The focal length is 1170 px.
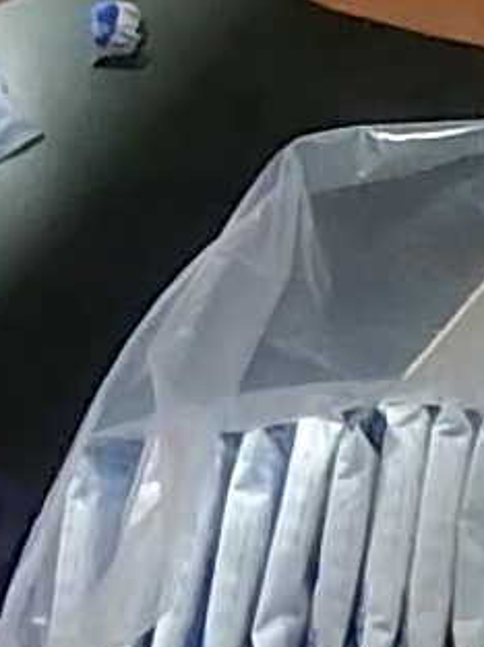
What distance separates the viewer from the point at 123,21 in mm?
1605

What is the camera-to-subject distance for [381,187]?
32.2 cm

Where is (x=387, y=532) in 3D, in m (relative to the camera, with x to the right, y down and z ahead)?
(0.059, 0.085, 0.471)

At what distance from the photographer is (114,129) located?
1648 millimetres

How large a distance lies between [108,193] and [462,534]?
49.22 inches

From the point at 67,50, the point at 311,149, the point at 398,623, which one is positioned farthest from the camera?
the point at 67,50

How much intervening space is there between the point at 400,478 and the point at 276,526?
0.055m

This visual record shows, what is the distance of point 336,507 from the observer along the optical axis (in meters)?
0.473

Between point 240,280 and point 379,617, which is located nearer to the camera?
point 240,280

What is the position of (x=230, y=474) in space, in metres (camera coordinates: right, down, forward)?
(-0.004, 0.062, 0.483)

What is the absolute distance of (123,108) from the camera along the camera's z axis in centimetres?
164.2

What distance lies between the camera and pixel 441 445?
1.574 ft

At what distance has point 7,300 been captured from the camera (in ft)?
5.463

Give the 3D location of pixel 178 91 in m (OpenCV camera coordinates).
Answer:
(-0.085, -0.316, 1.602)

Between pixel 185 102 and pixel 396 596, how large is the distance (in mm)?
1225

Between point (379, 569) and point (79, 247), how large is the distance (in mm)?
1250

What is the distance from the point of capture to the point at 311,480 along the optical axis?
18.87 inches

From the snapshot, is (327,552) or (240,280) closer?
(240,280)

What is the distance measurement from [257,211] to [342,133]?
3.7cm

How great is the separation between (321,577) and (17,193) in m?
1.290

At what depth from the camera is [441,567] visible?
0.458 metres

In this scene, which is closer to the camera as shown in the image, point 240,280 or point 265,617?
point 240,280

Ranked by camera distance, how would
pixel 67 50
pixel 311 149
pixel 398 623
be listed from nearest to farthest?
1. pixel 311 149
2. pixel 398 623
3. pixel 67 50
